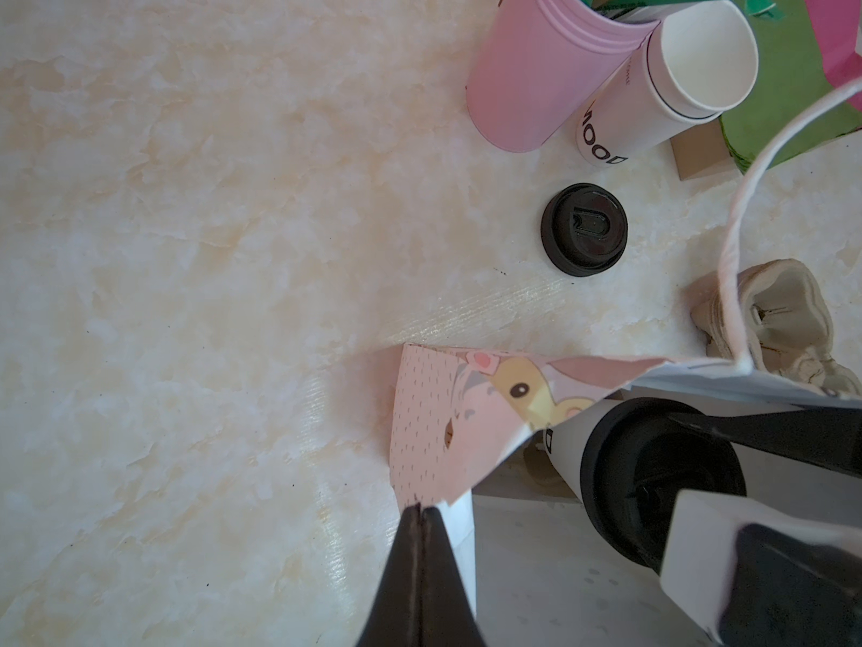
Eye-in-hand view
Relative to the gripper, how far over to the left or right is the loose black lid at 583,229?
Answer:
right by 6.6 inches
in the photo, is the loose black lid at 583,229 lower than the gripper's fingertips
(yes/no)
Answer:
no
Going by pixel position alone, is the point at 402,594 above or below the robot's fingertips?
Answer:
below
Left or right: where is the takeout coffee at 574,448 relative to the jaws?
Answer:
right
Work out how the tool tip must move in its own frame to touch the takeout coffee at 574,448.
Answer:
right by 3.8 inches, down by 3.1 inches, forward by 4.0 inches
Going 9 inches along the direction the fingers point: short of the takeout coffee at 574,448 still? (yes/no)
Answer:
no
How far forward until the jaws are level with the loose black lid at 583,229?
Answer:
approx. 11.7 inches
